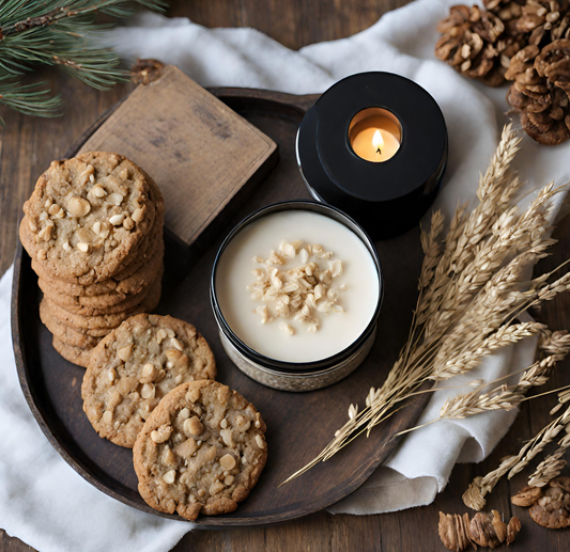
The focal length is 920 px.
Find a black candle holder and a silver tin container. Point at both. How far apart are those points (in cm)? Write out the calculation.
Black candle holder: at (369, 179), depth ≈ 49.1 cm
Silver tin container: at (289, 368), depth ≈ 46.6 cm
Offset in the image plane ≈ 10.7 cm
Depth offset = 49.1 - 46.6 = 2.5 cm
Total distance = √(offset in the image plane² + depth offset²) = √(10.7² + 2.5²) = 11.0 cm
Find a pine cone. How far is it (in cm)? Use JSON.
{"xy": [476, 44], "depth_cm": 54.6}
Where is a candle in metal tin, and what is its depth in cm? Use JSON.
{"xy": [296, 296], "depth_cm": 47.1}
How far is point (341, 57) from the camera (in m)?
0.58
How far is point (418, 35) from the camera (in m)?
0.57
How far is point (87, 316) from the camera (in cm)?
50.6
